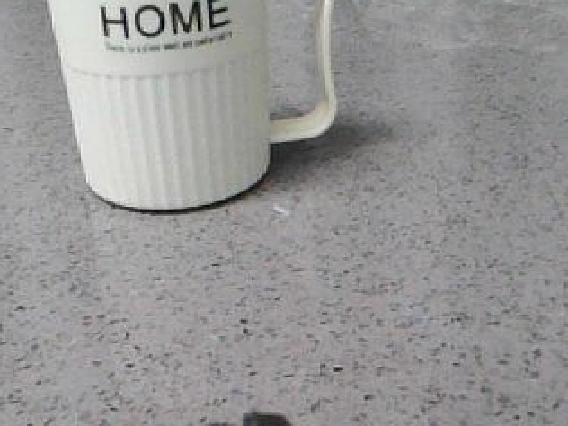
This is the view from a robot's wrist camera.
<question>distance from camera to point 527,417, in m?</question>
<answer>0.22 m</answer>
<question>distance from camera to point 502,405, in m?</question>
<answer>0.23 m</answer>
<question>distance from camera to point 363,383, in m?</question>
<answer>0.24 m</answer>
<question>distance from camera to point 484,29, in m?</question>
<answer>0.52 m</answer>
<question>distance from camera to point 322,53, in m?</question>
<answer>0.35 m</answer>
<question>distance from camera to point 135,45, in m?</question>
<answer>0.30 m</answer>
